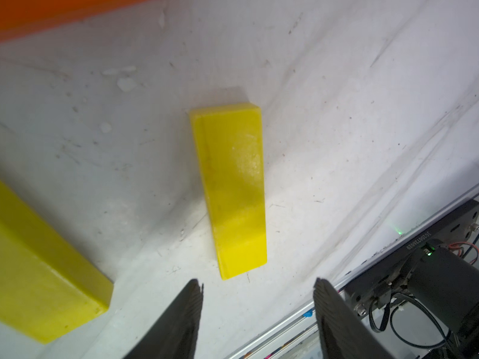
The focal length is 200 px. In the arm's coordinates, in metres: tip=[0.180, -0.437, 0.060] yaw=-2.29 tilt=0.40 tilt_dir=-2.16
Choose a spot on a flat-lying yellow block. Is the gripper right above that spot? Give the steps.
Flat-lying yellow block: at (233, 191)
Going straight down, the gripper lands at: (244, 251)
Offset right in the image ≈ -0.005 m
Offset up in the image ≈ 0.039 m
Image right, in the arm's axes = (cos(yaw), sin(yaw)) = (cos(-2.29), sin(-2.29)) = (-0.659, -0.752)
Image up, in the arm's axes = (-sin(yaw), cos(yaw)) = (0.752, -0.659)
Move = offset right × image right + offset up × image up = -0.005 × (-0.659, -0.752) + 0.039 × (0.752, -0.659) = (0.033, -0.022) m
Goal = tip + move = (0.180, -0.437) + (0.033, -0.022) = (0.213, -0.459) m
Distance to move = √(0.033² + (-0.022)²) = 0.040 m
Lined up (within 0.02 m)? 0.040 ≥ 0.02, so no
